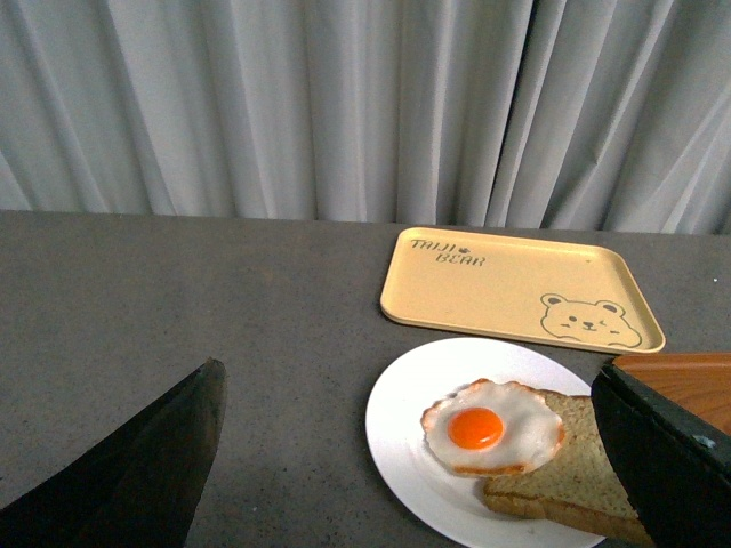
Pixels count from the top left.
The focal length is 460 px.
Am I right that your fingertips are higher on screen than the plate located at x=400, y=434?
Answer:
yes
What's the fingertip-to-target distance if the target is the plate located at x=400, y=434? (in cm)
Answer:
28.2 cm
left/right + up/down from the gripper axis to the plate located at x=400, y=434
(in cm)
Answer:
right 2.0 cm and down 21.9 cm
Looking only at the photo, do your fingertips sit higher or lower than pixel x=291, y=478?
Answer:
higher
